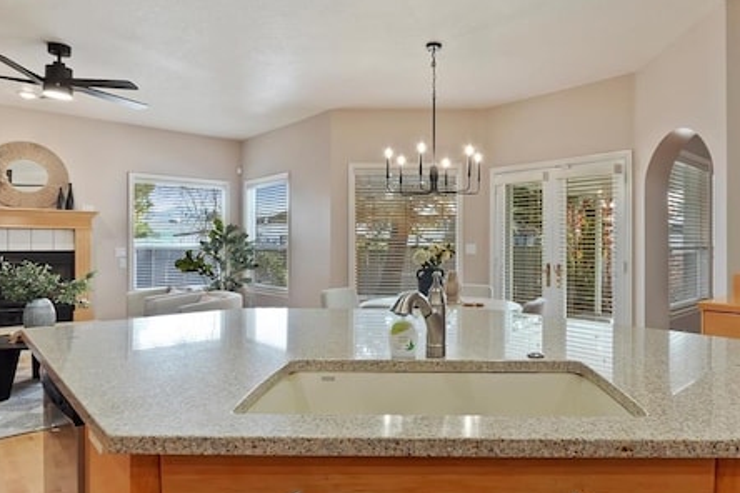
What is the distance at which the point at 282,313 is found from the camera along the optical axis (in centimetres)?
237

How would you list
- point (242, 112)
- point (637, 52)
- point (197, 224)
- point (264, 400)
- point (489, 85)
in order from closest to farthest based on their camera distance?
1. point (264, 400)
2. point (637, 52)
3. point (489, 85)
4. point (242, 112)
5. point (197, 224)

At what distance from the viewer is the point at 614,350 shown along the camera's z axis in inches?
58.8

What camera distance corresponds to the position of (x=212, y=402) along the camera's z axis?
3.63 ft

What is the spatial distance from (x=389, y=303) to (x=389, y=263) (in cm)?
163

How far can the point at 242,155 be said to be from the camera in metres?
7.60

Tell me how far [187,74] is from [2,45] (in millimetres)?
1254

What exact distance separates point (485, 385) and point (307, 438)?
703 millimetres

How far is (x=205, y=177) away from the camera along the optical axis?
7.35 meters

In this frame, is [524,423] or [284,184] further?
[284,184]

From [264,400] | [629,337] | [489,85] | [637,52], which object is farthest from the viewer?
[489,85]

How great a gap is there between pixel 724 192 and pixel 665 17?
120 centimetres

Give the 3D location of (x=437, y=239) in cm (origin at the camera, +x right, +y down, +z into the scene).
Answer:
(77, -9, 571)

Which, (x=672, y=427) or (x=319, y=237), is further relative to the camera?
(x=319, y=237)

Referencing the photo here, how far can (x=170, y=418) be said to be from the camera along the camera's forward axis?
1.00 metres

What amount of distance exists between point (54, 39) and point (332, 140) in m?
2.65

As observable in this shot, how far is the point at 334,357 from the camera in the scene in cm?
152

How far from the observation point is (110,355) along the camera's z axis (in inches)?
61.3

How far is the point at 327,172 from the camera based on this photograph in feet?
19.2

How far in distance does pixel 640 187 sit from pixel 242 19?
330 cm

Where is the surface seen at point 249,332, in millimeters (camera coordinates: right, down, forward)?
(-427, 307, 1933)

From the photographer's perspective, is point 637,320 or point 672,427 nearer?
point 672,427

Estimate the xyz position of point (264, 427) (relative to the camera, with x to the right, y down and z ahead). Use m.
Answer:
(-0.18, 0.32, 0.95)
